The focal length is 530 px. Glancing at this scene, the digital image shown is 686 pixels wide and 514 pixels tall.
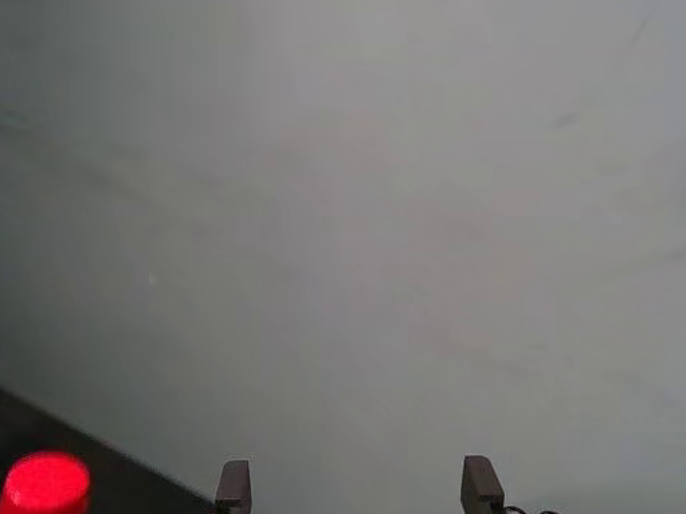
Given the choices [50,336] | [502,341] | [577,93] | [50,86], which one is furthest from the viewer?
[50,336]

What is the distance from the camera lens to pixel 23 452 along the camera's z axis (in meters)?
0.41

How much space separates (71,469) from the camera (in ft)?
0.65

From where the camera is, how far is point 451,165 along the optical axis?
0.66m

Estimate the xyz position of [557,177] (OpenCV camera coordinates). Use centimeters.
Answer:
(25.5, -9.4, 64.3)

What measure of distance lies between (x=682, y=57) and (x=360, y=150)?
1.209 feet

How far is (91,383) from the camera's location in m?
0.80

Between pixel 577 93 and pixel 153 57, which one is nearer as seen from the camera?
pixel 577 93

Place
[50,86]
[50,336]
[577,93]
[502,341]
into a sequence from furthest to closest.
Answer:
[50,336], [50,86], [502,341], [577,93]

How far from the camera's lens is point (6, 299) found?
0.81 metres

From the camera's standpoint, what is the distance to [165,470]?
31.69 inches

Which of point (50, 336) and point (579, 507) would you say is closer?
point (579, 507)

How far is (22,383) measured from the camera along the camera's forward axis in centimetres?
82.5

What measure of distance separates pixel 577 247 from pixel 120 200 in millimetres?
614

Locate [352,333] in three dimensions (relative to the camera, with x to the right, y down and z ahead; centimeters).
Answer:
(1.2, 10.5, 71.7)

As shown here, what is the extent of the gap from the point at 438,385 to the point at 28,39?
744 mm

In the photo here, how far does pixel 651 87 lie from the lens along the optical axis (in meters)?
0.61

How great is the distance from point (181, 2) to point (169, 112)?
0.14m

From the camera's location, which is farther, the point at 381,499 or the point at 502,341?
the point at 381,499

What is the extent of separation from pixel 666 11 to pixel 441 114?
258 millimetres

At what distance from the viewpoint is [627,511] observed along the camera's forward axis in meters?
0.69

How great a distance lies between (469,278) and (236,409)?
0.38 m

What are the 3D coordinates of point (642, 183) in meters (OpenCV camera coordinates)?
(0.346, -0.085, 0.629)
